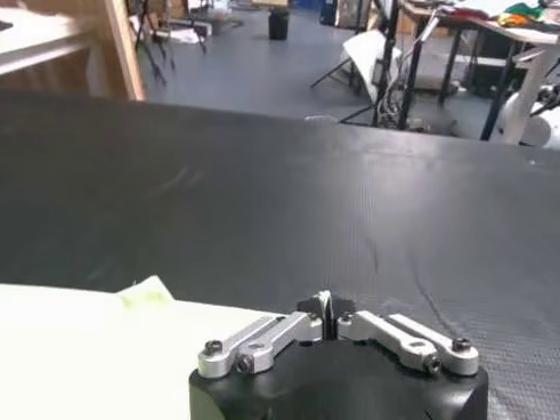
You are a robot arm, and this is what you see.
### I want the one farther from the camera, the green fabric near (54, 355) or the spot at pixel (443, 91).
the spot at pixel (443, 91)

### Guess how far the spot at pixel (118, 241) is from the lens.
approx. 28.6 centimeters

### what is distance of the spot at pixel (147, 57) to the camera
approx. 366.9 centimeters

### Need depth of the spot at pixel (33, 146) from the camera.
approx. 40.8 centimeters

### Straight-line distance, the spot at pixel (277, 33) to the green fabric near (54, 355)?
approx. 513.1 centimeters

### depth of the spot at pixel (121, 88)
approx. 105.9 centimeters

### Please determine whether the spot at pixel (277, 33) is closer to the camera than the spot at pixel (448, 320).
no

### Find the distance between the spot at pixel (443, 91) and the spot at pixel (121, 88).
approx. 272.2 centimeters

